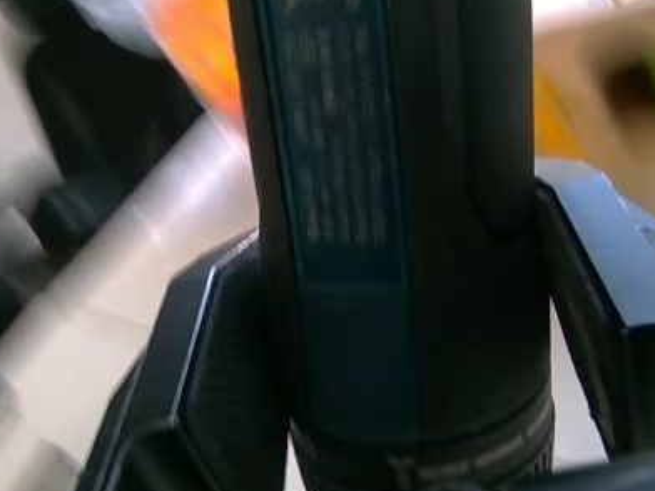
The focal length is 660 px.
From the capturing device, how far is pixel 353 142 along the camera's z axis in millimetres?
65

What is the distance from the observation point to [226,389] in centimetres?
7.0

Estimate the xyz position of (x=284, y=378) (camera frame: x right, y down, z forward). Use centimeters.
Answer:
(-0.5, 1.6, 8.3)

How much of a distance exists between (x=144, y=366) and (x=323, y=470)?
29mm

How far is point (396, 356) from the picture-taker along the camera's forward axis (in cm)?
7.4

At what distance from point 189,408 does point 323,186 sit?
0.025 m

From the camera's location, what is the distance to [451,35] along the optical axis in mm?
63

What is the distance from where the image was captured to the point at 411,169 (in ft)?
0.216

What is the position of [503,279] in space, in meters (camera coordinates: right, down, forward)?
(0.020, 0.004, 0.074)

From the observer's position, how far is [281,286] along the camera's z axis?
7.6 cm

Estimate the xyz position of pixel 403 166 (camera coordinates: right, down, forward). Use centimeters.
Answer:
(0.8, -0.8, 6.6)

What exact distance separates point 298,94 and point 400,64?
1.1 centimetres

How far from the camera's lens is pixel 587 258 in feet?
0.210

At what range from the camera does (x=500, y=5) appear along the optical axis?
0.065 meters

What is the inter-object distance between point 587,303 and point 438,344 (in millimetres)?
17

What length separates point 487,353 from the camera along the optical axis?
0.249 ft

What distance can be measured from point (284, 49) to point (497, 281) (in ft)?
0.113

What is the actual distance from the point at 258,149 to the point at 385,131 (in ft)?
0.051
